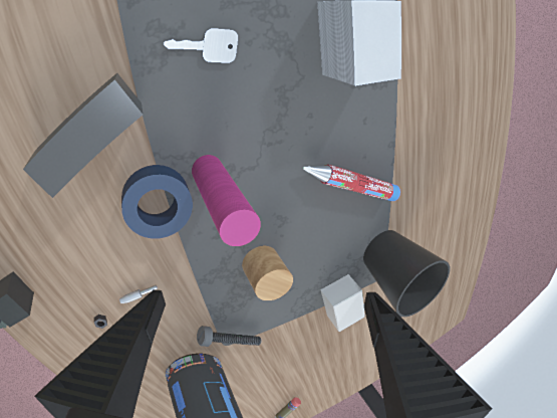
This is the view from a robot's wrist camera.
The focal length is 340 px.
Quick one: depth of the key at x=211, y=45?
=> 0.22 metres
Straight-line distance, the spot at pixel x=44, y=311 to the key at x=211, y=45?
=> 0.29 metres
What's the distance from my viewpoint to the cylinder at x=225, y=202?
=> 0.20 metres
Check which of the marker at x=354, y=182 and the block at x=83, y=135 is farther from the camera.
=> The marker
